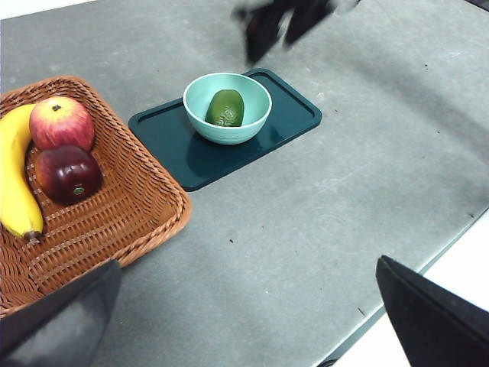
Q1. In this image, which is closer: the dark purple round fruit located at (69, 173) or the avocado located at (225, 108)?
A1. The dark purple round fruit is closer to the camera.

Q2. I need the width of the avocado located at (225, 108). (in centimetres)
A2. Probably around 4.8 cm.

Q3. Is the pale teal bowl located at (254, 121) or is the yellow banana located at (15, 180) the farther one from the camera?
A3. That would be the pale teal bowl.

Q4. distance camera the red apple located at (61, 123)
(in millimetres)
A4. 393 mm from the camera.

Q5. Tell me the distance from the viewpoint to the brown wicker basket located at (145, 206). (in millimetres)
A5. 403 mm from the camera.

